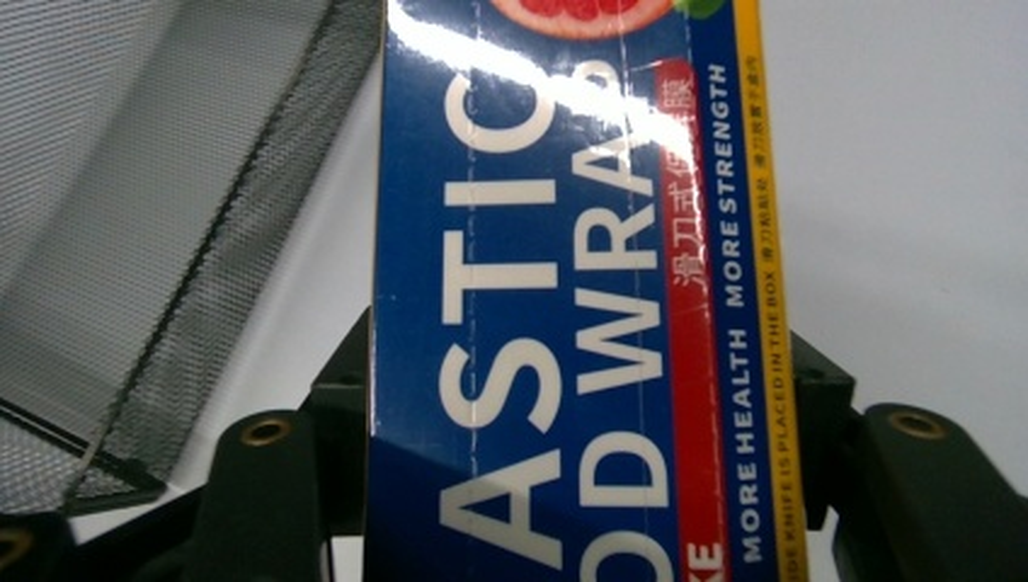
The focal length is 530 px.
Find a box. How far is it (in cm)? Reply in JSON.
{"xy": [570, 301], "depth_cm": 7.0}
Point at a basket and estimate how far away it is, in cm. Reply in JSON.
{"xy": [156, 183], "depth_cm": 30.0}
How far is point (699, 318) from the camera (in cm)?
6.9
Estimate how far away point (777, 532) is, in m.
0.07
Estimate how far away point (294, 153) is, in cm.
26.1
